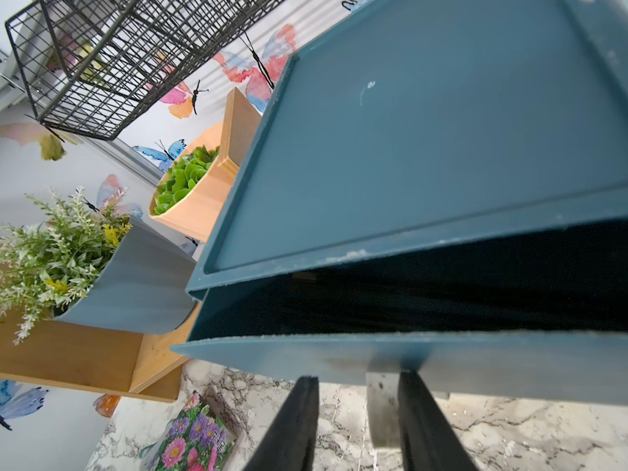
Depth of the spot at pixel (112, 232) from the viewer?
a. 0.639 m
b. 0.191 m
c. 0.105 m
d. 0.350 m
d
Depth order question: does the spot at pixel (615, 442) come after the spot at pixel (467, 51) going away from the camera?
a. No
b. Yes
b
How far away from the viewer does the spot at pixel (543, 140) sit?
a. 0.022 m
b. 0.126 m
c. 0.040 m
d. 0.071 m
d
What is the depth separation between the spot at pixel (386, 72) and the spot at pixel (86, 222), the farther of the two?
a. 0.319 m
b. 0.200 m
b
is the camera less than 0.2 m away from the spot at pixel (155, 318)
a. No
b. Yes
a
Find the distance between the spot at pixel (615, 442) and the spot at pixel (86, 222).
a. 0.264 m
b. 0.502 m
b
